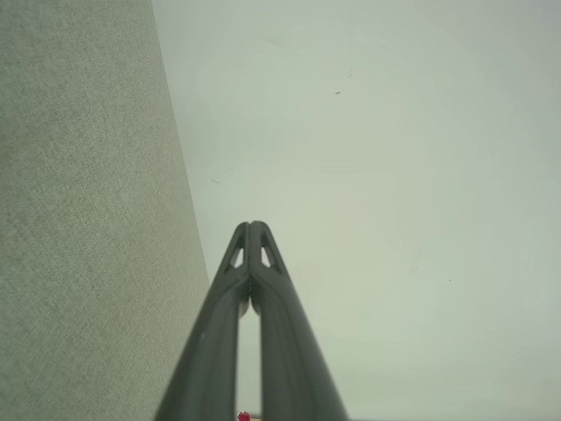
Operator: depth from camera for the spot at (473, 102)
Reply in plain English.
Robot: The depth of the spot at (473, 102) is 19.4 inches.
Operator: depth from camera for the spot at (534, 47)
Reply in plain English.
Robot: The depth of the spot at (534, 47) is 18.0 inches.
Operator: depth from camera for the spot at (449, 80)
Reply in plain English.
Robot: The depth of the spot at (449, 80) is 18.9 inches.
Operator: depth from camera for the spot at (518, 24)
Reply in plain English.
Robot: The depth of the spot at (518, 24) is 17.6 inches.
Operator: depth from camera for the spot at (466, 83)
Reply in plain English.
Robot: The depth of the spot at (466, 83) is 18.9 inches.
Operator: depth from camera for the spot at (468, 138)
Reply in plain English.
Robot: The depth of the spot at (468, 138) is 20.4 inches.
